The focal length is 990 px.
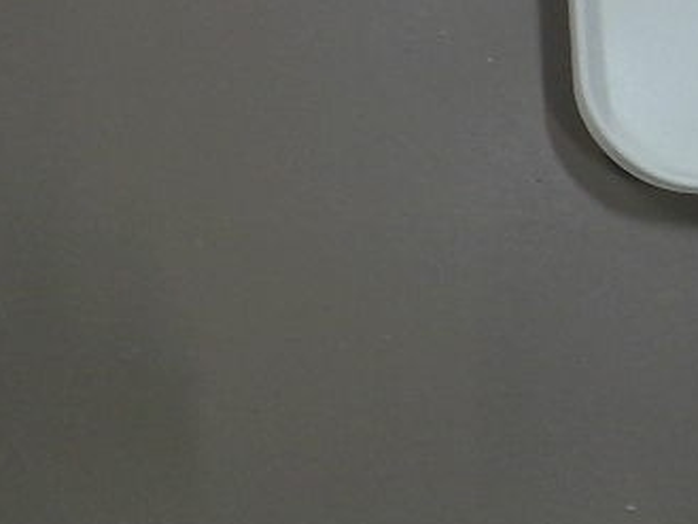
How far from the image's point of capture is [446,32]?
1.080 ft

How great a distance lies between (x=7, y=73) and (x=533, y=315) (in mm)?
176

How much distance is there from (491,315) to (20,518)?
0.144 m

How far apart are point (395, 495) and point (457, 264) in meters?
0.072

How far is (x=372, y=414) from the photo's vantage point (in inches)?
11.20

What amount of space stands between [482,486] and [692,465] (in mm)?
66

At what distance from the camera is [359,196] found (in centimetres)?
30.4

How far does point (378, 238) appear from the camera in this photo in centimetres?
30.1

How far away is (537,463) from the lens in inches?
11.43

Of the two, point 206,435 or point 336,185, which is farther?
point 336,185

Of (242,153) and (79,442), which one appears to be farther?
(242,153)

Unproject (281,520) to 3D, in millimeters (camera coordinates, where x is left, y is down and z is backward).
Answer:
(18, 70, -271)

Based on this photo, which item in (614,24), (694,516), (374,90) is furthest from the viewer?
(614,24)

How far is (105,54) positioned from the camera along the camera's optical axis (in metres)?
0.301

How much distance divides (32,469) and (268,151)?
11.4 cm

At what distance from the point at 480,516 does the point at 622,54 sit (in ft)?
0.538

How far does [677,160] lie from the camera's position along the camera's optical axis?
1.076ft

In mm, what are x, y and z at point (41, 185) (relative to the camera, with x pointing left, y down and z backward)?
(90, -22, -284)

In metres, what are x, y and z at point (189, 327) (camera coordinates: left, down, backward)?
(0.045, 0.019, -0.281)

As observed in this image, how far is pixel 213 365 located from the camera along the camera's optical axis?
0.916 ft

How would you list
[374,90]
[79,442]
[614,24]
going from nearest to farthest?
[79,442] < [374,90] < [614,24]

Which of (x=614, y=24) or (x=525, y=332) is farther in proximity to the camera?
(x=614, y=24)

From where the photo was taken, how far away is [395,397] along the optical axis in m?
0.287
